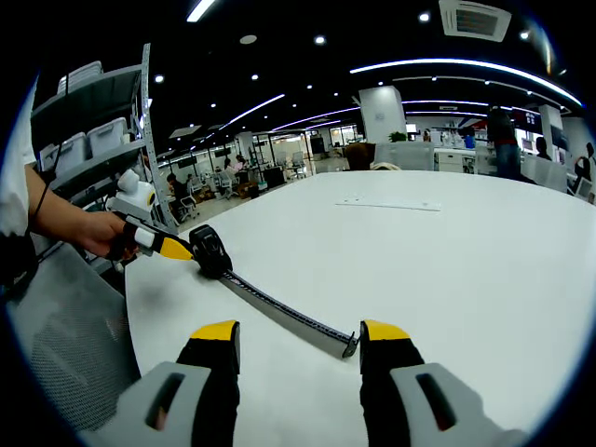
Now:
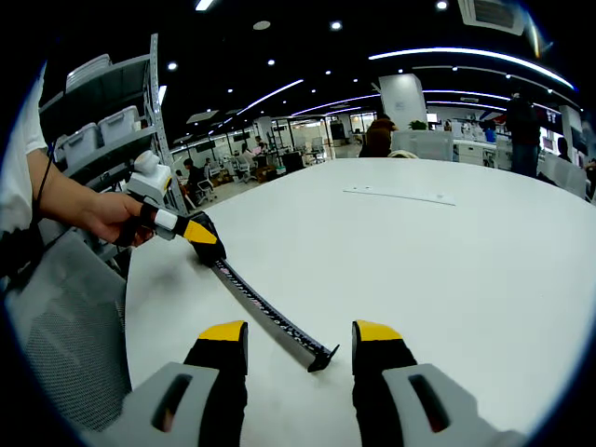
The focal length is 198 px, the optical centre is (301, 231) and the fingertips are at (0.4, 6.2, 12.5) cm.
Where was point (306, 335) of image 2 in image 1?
[331, 330]
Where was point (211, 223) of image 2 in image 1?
[217, 236]
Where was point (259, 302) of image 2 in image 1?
[279, 307]
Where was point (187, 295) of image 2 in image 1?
[198, 307]
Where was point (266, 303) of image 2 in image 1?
[286, 307]
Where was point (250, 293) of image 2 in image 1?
[267, 300]
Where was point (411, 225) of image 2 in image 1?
[403, 231]
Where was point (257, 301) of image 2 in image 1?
[277, 306]
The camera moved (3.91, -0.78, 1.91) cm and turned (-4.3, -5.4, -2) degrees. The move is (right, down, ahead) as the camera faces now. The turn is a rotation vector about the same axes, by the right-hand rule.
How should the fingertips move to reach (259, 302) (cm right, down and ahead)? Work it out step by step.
Same point in image 1: (279, 307)
Lens distortion: small
Corrected for the turn = (279, 307) rotated by (4.3, 5.4, 2) degrees = (296, 290)
Disparity in x = 296 - 259 = 37 px
Pixels from centre = 296 - 301 = -5 px
Depth = (focal length · move right - pixels from centre · move ahead) / disparity = (198 · 3.91 - (-5) · 1.91) / 37 = (774.18 - (-9.55)) / 37 = 783.73 / 37 = 21.2 cm
Right of the camera ≈ -4.8 cm
Down from the camera ≈ 8.1 cm
From the fingertips = (right, down, depth) - fingertips = (-4.8, 8.1, 21.2) - (0.4, 6.2, 12.5) = (-5.2, 1.9, 8.7) cm
Between the fingers? no
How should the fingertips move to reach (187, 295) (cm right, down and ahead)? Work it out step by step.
Same point in image 1: (198, 307)
Lens distortion: too large to triangulate
Depth by eye ≈ 24.7 cm
Right of the camera ≈ -16.8 cm
Down from the camera ≈ 9.6 cm
From the fingertips = (right, down, depth) - fingertips = (-16.8, 9.6, 24.7) - (0.4, 6.2, 12.5) = (-17.2, 3.4, 12.2) cm
Between the fingers? no
